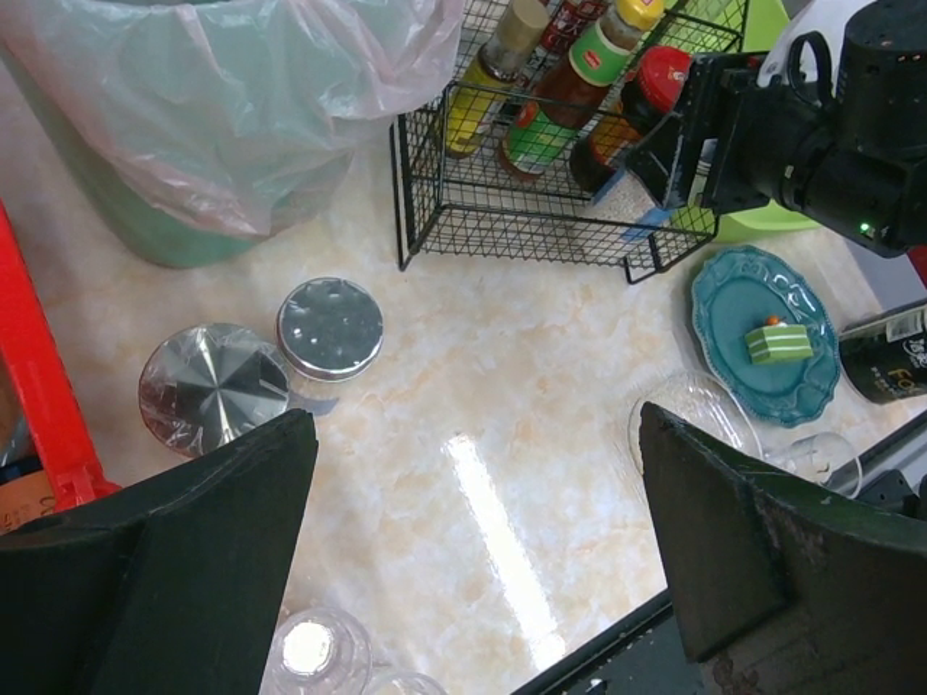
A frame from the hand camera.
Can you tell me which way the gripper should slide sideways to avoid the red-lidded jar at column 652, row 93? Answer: left
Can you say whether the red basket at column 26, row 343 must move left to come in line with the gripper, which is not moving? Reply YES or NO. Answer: NO
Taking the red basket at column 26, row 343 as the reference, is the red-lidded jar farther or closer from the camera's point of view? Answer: farther
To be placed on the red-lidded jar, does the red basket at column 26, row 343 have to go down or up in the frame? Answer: up
